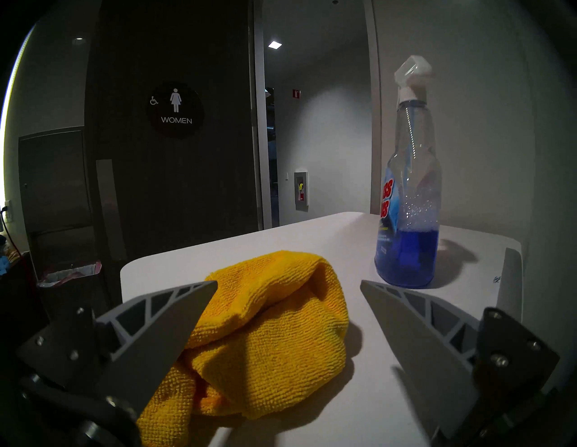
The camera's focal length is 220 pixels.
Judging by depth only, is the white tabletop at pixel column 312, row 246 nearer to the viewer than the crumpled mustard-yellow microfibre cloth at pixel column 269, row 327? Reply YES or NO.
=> NO
